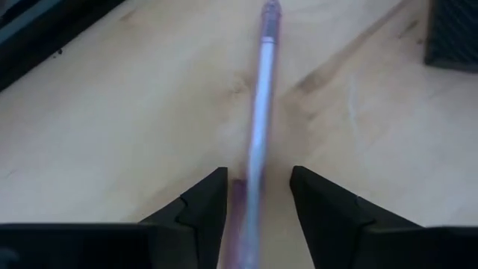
Judging by the wrist camera, the tool tip reaches alignment with the pale purple pen at 261,114 by moving up.
